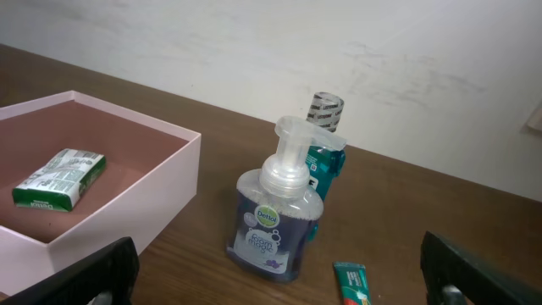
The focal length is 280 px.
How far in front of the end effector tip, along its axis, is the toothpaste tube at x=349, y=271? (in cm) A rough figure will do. 15 centimetres
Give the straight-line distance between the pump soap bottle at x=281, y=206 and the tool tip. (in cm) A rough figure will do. 14 centimetres
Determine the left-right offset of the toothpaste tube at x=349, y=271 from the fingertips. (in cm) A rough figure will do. 9 centimetres to the right
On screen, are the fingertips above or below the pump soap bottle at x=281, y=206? below
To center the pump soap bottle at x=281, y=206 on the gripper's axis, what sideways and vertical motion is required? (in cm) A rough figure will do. 1 centimetre to the right; 7 centimetres down
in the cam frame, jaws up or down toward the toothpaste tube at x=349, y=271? down
